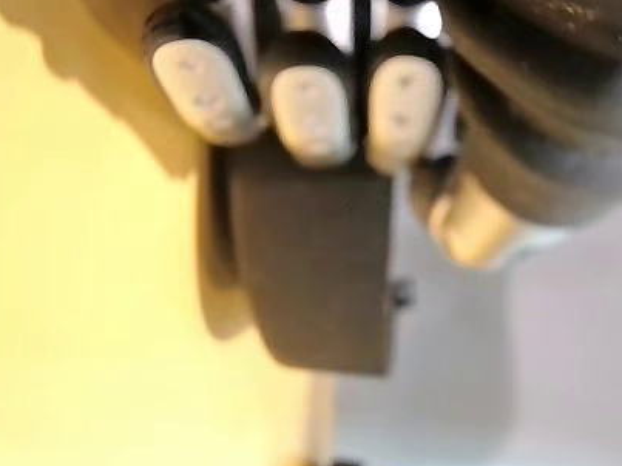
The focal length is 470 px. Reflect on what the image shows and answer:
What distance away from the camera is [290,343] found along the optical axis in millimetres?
168

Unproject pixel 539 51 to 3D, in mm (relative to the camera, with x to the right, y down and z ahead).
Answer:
(29, -23, 56)

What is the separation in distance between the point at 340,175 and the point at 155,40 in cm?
5.9

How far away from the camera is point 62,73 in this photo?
0.299 feet

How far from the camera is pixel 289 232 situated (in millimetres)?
143

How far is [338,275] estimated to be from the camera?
0.481ft

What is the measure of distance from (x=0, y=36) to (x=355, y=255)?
0.098m

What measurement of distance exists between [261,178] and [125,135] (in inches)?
1.56

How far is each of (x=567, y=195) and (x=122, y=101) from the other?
9.3cm

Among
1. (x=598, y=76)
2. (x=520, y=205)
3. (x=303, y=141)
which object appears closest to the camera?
(x=598, y=76)

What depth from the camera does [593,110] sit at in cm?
5.7

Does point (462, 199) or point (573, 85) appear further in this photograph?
point (462, 199)

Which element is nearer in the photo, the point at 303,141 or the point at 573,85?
the point at 573,85

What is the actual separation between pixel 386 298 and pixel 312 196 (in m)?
0.042

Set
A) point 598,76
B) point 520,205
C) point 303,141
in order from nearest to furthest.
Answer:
1. point 598,76
2. point 520,205
3. point 303,141

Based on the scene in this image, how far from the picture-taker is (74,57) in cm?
9.3

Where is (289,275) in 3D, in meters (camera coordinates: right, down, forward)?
(-0.006, 0.013, 0.151)

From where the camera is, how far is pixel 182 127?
0.130 m

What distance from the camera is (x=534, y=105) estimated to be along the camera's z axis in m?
0.061

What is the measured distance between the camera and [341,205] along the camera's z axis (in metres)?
0.134

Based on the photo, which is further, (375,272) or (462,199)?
(375,272)

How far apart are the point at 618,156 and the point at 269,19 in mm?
76

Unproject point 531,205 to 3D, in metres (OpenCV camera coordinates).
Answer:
(0.038, -0.005, 0.077)
